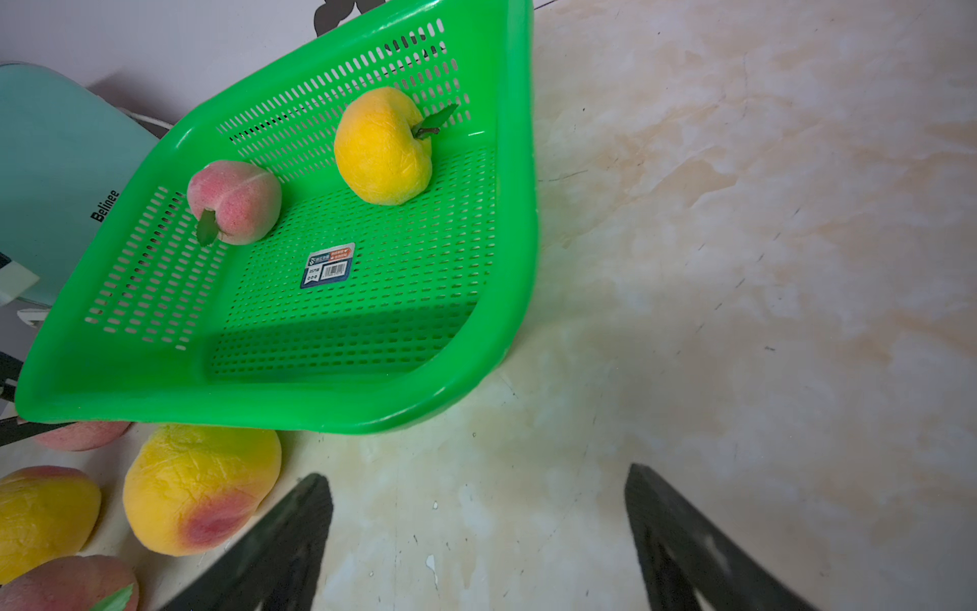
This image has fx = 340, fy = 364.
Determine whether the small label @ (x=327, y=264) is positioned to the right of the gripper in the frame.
no
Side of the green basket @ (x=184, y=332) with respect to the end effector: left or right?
left
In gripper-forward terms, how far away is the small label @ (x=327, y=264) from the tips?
roughly 21.9 cm
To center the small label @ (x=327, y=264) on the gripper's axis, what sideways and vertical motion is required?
13.6 cm left, 2.3 cm down
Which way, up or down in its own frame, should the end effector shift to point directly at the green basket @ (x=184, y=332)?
down
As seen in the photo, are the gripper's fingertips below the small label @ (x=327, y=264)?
yes
